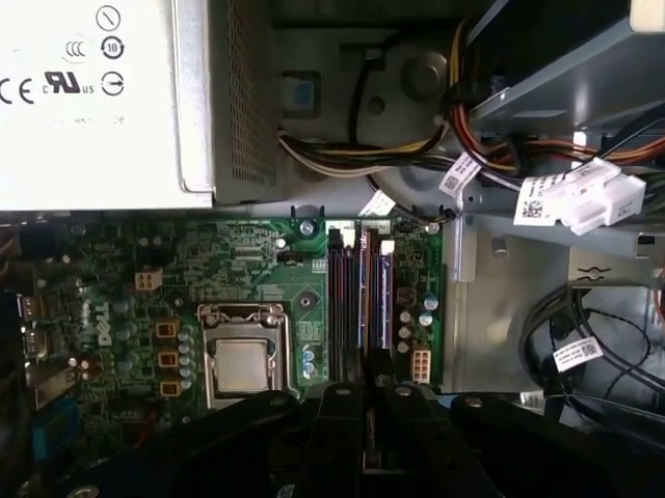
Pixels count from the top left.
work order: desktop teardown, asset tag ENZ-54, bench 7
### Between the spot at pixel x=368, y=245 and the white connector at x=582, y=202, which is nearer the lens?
The closer one is the white connector at x=582, y=202.

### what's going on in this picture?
it's a look down into the inside of a dell desktop pc, with a black gripper reaching in over the board from the bottom.

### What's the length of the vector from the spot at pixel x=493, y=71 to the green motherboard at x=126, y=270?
It comes to 8.6in.

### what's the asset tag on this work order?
it's ENZ-54

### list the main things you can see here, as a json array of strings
["motherboard", "power supply", "cpu", "memory sticks", "cables", "white connector", "black gripper"]

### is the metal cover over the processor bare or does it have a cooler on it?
it's bare, with no cooler on it.

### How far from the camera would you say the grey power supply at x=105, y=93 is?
That's 3.5in.

